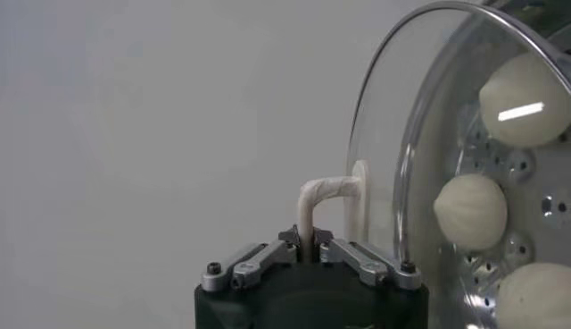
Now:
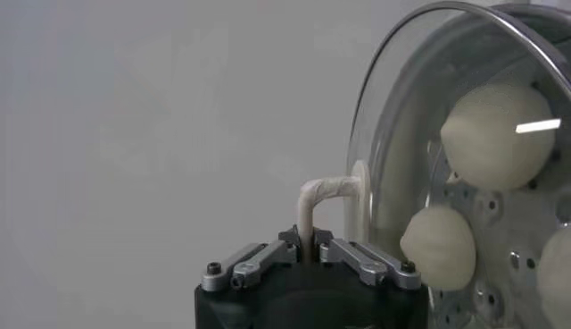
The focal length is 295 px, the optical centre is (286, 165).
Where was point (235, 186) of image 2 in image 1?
[264, 170]
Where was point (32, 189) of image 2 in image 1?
[76, 161]
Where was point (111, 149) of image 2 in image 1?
[151, 128]
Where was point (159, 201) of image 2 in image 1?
[191, 180]
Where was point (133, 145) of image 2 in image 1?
[171, 125]
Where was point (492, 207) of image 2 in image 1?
[523, 167]
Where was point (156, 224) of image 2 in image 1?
[187, 201]
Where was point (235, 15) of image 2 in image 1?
[273, 13]
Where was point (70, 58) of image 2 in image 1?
[121, 43]
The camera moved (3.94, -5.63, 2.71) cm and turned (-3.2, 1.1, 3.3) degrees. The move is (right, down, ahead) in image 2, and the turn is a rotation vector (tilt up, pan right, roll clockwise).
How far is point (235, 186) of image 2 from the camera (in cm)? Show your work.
In image 1: (264, 170)
Lens distortion: small
Corrected for the turn = (264, 170) rotated by (3.2, -1.1, -3.3) degrees = (258, 155)
Shift in y = 155 - 186 = -31 px
Pixels from centre = 155 - 165 = -10 px
Depth = (focal length * move down - pixels from centre * move ahead) / shift = (295 * (-5.63) - (-10) * 2.71) / (-31) = (-1660.85 - (-27.1)) / (-31) = -1633.75 / (-31) = 52.7 cm
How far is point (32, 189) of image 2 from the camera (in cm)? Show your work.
In image 1: (76, 161)
Lens distortion: small
Corrected for the turn = (76, 161) rotated by (3.2, -1.1, -3.3) degrees = (67, 157)
Shift in x = 67 - 32 = 35 px
Pixels from centre = 67 - 286 = -219 px
Depth = (focal length * move right - pixels from centre * move ahead) / shift = (295 * 3.94 - (-219) * 2.71) / 35 = (1162.3 - (-593.49)) / 35 = 1755.79 / 35 = 50.2 cm
